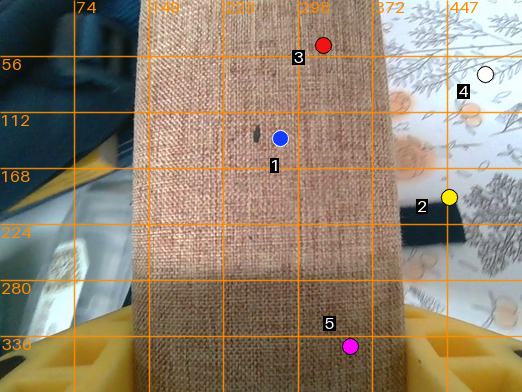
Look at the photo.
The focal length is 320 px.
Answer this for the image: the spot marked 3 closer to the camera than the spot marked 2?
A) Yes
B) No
A) Yes
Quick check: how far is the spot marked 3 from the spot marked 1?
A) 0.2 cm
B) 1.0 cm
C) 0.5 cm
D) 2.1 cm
D) 2.1 cm
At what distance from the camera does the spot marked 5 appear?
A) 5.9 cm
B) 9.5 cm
A) 5.9 cm
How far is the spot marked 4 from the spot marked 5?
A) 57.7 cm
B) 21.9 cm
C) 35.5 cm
B) 21.9 cm
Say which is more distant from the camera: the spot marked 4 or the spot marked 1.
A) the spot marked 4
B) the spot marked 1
A) the spot marked 4
